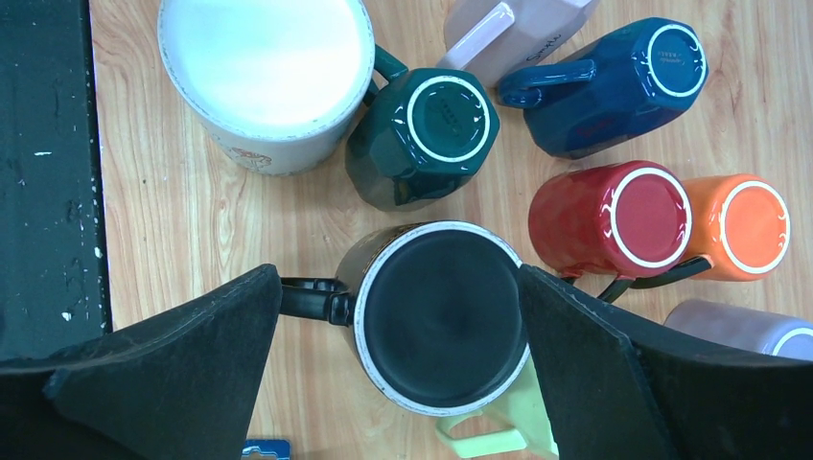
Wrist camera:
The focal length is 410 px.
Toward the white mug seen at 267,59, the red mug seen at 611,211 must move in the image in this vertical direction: up.
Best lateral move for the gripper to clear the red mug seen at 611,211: left.
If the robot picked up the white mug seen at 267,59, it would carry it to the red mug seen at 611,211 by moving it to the right in the frame.
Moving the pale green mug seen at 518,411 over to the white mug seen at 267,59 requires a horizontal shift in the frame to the left.
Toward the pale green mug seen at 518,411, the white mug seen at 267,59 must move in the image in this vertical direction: down.
